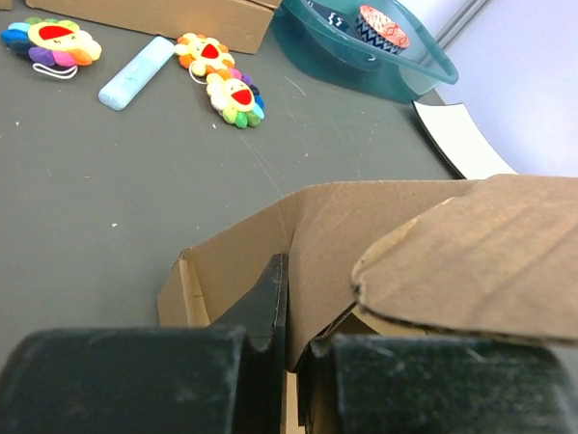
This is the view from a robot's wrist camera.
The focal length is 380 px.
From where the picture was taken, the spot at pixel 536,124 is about 71.9 centimeters away.
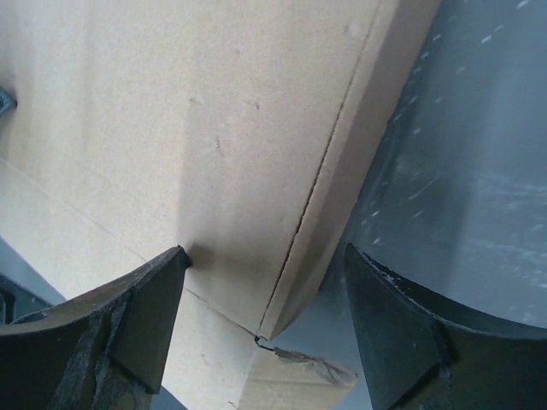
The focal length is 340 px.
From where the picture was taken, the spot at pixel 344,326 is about 18.2 centimeters away.
